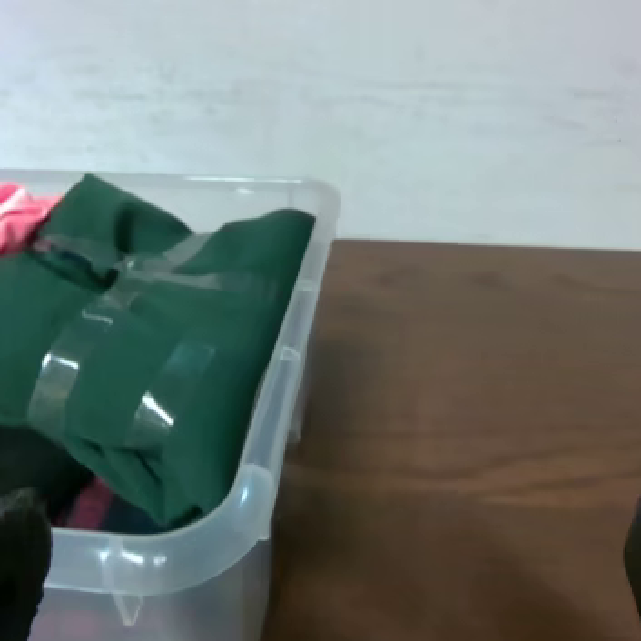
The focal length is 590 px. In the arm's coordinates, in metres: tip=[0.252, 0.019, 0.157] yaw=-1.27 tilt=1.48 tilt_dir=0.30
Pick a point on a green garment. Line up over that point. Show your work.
Green garment: pixel (108, 355)
Where the gripper would land: below the picture
Gap right in the picture: about -0.080 m
Gap up in the picture: about 0.106 m
Picture right, in the arm's axes = (cos(yaw), sin(yaw)) = (cos(-1.27), sin(-1.27)) = (0.296, -0.955)
Picture up, in the arm's axes = (-sin(yaw), cos(yaw)) = (0.955, 0.296)
Move = gap right * picture right + gap up * picture up = -0.080 * (0.296, -0.955) + 0.106 * (0.955, 0.296) = (0.078, 0.108) m
Goal = tip + move = (0.252, 0.019) + (0.078, 0.108) = (0.330, 0.127) m
Length of the move = sqrt(0.078^2 + 0.108^2) = 0.133 m
Lined up already (within 0.02 m)? 0.133 >= 0.02, so no
